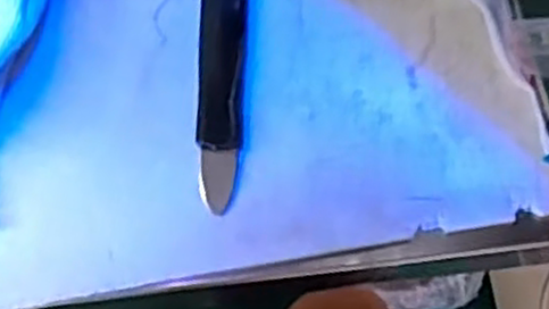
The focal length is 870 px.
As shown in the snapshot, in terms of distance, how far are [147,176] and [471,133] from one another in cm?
19.1

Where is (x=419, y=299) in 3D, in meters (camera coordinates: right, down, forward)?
(0.170, 0.169, 1.005)

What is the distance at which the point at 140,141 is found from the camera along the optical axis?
508 millimetres

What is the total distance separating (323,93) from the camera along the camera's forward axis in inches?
20.50

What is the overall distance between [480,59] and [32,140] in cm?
27.1

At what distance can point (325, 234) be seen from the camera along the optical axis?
1.597ft

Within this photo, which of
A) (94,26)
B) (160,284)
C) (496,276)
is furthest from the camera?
(496,276)

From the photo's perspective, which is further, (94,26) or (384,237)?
(94,26)

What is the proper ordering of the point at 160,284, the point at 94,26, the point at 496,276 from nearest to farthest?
the point at 160,284
the point at 94,26
the point at 496,276

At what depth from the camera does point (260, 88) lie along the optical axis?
1.705ft

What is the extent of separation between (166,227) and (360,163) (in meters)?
0.118

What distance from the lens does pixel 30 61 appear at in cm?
52.4

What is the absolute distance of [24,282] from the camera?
476 millimetres

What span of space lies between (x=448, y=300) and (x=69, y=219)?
2.083 ft

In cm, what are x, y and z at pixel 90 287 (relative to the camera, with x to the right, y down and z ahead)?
(-10.1, 7.3, 47.5)

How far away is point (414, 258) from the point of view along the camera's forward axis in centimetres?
49.3

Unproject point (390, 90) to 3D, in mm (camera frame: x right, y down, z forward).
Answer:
(70, -39, 520)

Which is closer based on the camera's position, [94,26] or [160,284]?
[160,284]

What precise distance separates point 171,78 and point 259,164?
0.077 m

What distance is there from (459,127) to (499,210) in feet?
0.179

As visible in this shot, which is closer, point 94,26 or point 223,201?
point 223,201

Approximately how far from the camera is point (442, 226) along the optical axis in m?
0.490

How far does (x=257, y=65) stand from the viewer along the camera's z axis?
20.67 inches
